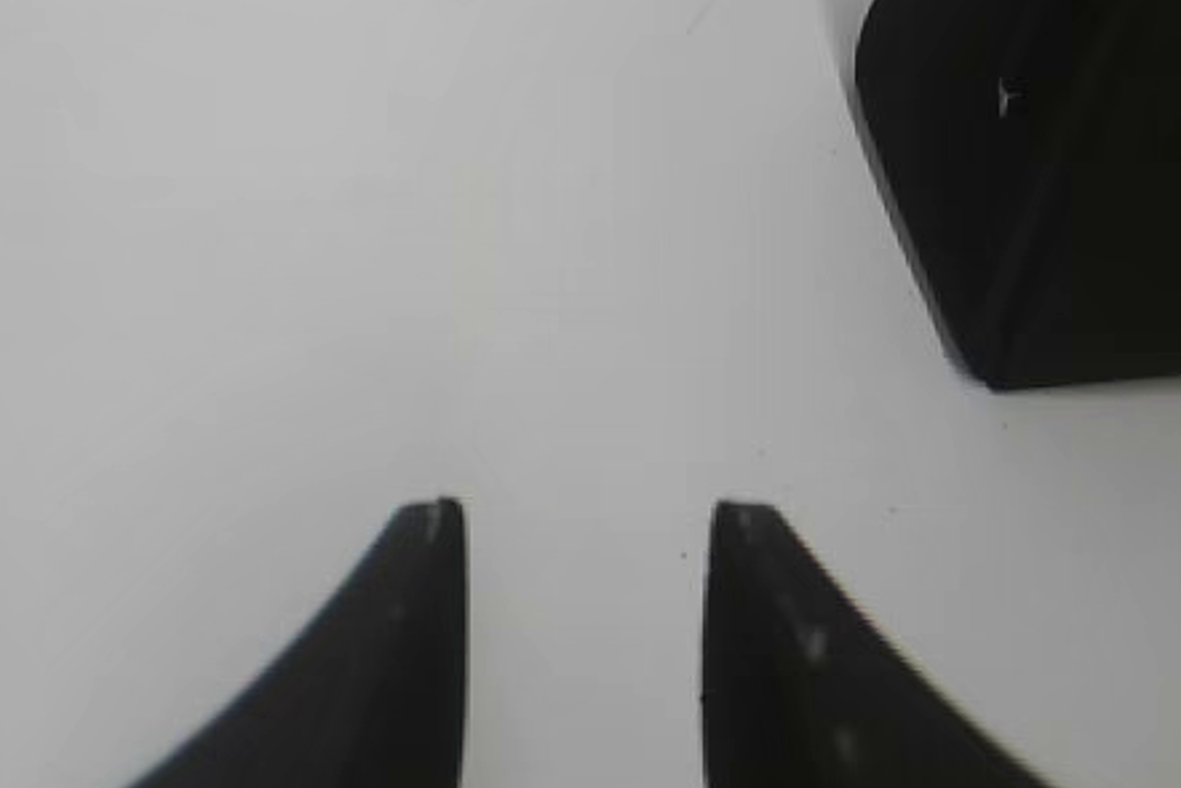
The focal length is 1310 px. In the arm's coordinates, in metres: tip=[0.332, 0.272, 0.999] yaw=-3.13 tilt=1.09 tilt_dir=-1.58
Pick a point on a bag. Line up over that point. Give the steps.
Bag: pixel (1136, 52)
Where the gripper would land: below the image
Error right in the image ≈ 0.135 m
Error up in the image ≈ 0.189 m
Image right, in the arm's axes = (cos(yaw), sin(yaw)) = (cos(-3.13), sin(-3.13)) = (-1.000, -0.012)
Image up, in the arm's axes = (-sin(yaw), cos(yaw)) = (0.012, -1.000)
Move = error right · image right + error up · image up = 0.135 · (-1.000, -0.012) + 0.189 · (0.012, -1.000) = (-0.133, -0.191) m
New position = tip + move = (0.332, 0.272) + (-0.133, -0.191) = (0.199, 0.081) m
Length of the move = √((-0.133)² + (-0.191)²) = 0.233 m
Already lined up (within 0.02 m)? 0.233 ≥ 0.02, so no
